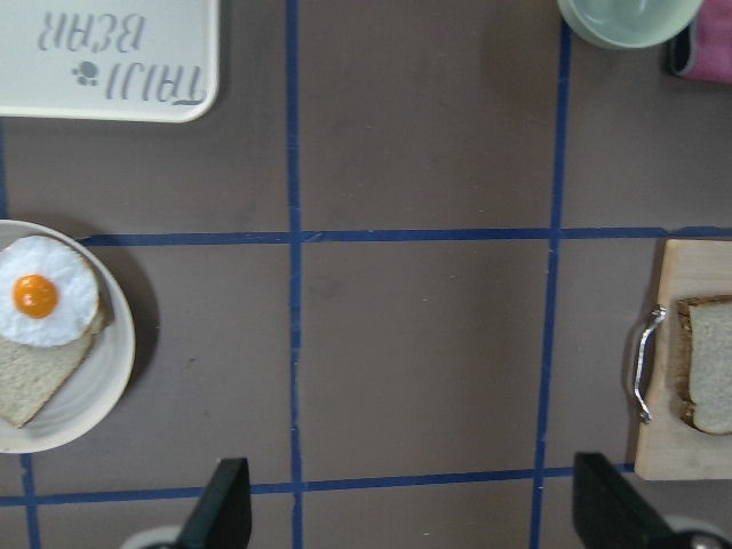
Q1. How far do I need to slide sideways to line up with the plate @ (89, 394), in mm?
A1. left 258 mm

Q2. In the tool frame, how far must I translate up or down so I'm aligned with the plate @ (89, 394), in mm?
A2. down 81 mm

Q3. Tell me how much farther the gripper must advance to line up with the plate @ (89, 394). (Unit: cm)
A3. 29.9 cm

